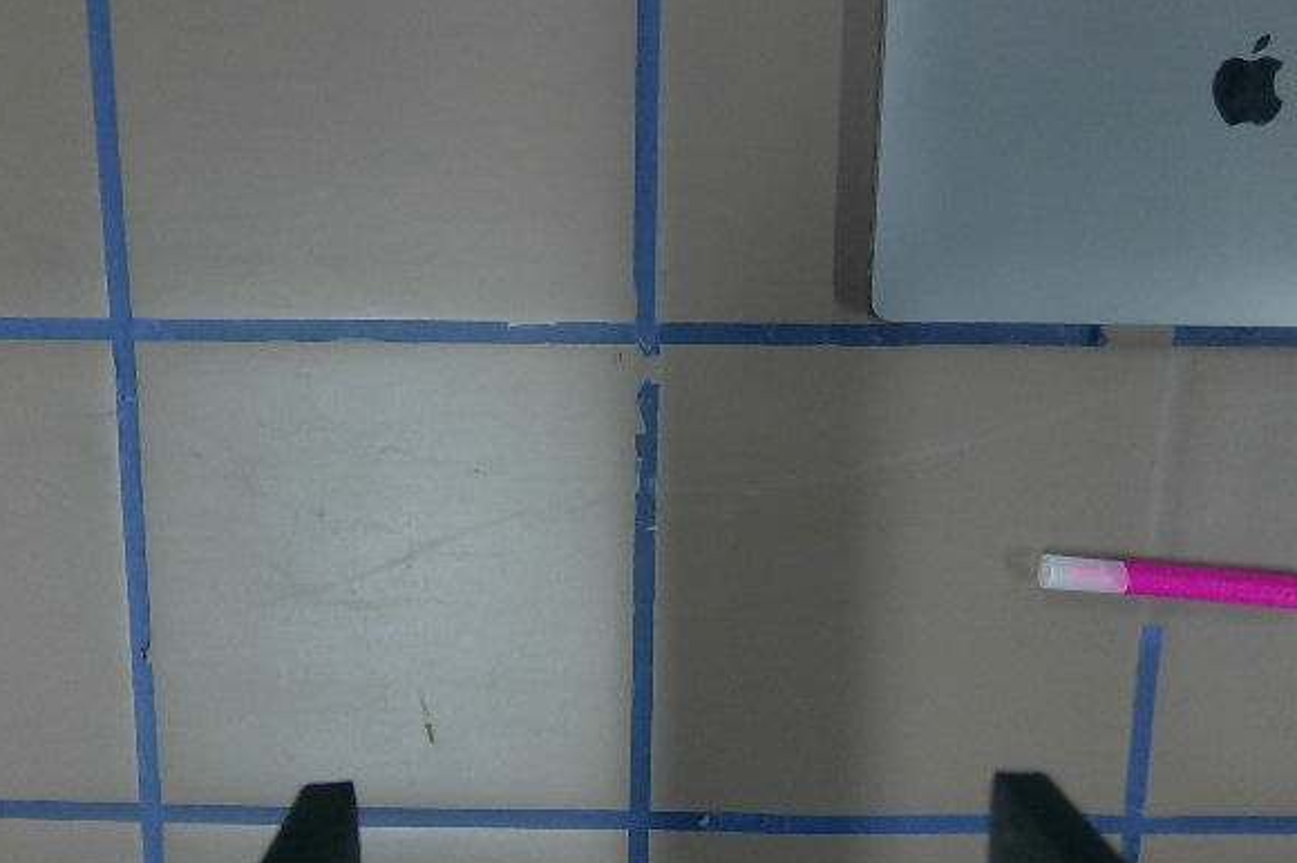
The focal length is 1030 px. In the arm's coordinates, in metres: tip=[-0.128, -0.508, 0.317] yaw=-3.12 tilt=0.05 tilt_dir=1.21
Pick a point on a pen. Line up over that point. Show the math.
Pen: at (1172, 582)
Spot straight below the gripper: (629, 446)
Offset right in the picture: about 0.248 m
Offset up in the picture: about -0.063 m
Picture right, in the arm's axes = (cos(yaw), sin(yaw)) = (cos(-3.12), sin(-3.12)) = (-1.000, -0.022)
Picture up, in the arm's axes = (-sin(yaw), cos(yaw)) = (0.022, -1.000)
Move = offset right * picture right + offset up * picture up = 0.248 * (-1.000, -0.022) + (-0.063) * (0.022, -1.000) = (-0.249, 0.058) m
Target = tip + move = (-0.128, -0.508) + (-0.249, 0.058) = (-0.377, -0.450) m
Distance to move = sqrt((-0.249)^2 + 0.058^2) = 0.256 m
Lined up before the move (within 0.02 m)? 0.256 >= 0.02, so no
